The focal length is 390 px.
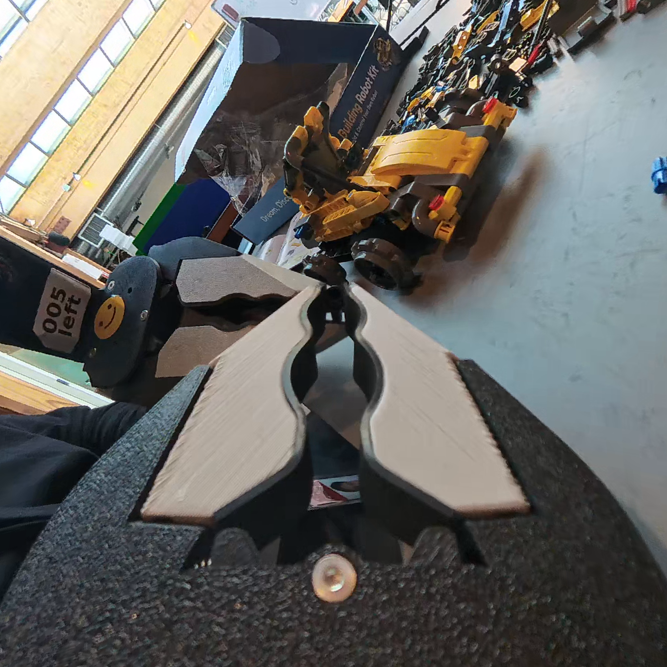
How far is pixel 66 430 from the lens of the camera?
0.382 metres

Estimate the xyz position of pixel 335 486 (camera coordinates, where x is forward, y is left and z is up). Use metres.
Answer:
(0.194, -0.001, -0.074)

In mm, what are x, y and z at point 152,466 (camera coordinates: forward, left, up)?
(71, 32, -24)

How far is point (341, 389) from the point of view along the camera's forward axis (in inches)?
9.20

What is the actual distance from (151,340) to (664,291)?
0.212m

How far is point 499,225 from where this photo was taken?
0.637 ft

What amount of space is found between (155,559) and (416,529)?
0.042 meters

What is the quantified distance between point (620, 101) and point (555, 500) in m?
0.191

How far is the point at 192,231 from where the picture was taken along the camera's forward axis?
97.2 cm

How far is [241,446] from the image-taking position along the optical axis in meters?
0.075

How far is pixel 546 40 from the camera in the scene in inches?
9.83

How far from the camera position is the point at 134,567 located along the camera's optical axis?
0.057 m

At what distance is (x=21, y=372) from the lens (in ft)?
11.943

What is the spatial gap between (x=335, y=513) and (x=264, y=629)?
146 mm

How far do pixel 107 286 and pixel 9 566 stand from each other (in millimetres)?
165

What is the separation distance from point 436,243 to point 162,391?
17.2cm

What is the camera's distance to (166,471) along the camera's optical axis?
7.0cm

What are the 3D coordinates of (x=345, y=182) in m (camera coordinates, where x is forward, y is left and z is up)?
(0.232, -0.007, 0.090)
